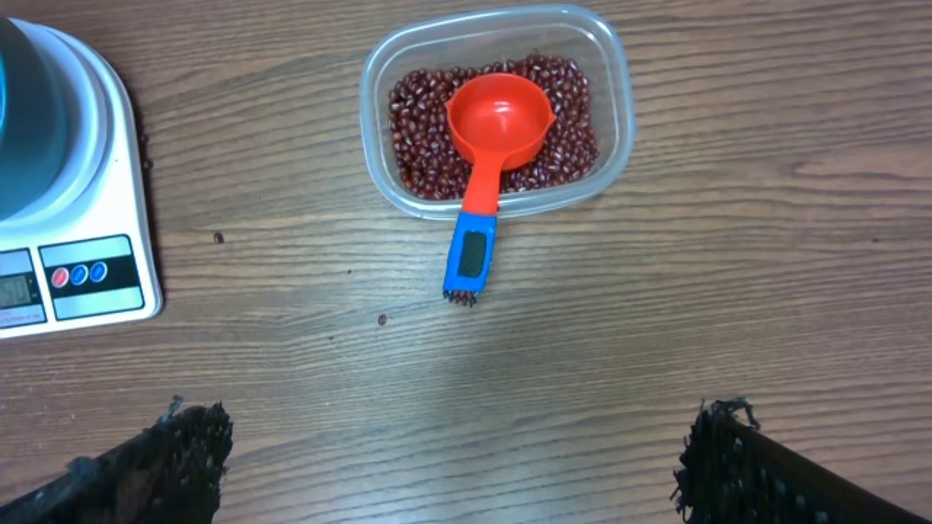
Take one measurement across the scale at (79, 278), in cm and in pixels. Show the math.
Physical size ≈ 20.4 cm
Opposite edges: (81, 42), (81, 326)
Size in pixels = 326 - 42 = 284 px
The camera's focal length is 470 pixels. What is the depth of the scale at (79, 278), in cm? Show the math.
Distance from the camera = focal length * physical size / size in pixels = 470 * 20.4 / 284 = 33.8 cm
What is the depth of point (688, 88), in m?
0.348
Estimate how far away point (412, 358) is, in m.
0.352
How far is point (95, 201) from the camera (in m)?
0.335
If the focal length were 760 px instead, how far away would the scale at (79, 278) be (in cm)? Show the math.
Distance from the camera = focal length * physical size / size in pixels = 760 * 20.4 / 284 = 54.6 cm
